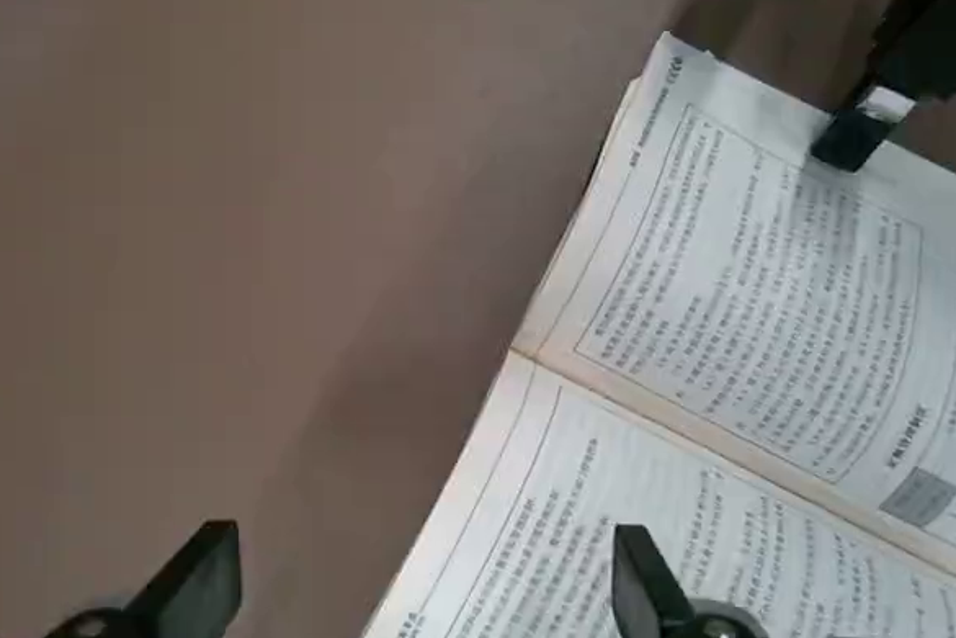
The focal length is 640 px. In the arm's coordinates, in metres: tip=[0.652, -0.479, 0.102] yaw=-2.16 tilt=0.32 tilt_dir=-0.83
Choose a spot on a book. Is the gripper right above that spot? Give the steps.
Book: at (723, 417)
Spot straight below the gripper: (427, 508)
Offset right in the image ≈ 0.117 m
Offset up in the image ≈ 0.032 m
Image right, in the arm's axes = (cos(yaw), sin(yaw)) = (cos(-2.16), sin(-2.16)) = (-0.556, -0.831)
Image up, in the arm's axes = (-sin(yaw), cos(yaw)) = (0.831, -0.556)
Move = offset right × image right + offset up × image up = 0.117 × (-0.556, -0.831) + 0.032 × (0.831, -0.556) = (-0.038, -0.115) m
New position = tip + move = (0.652, -0.479) + (-0.038, -0.115) = (0.614, -0.594) m
Length of the move = √((-0.038)² + (-0.115)²) = 0.121 m
Lined up (within 0.02 m)? 0.121 ≥ 0.02, so no
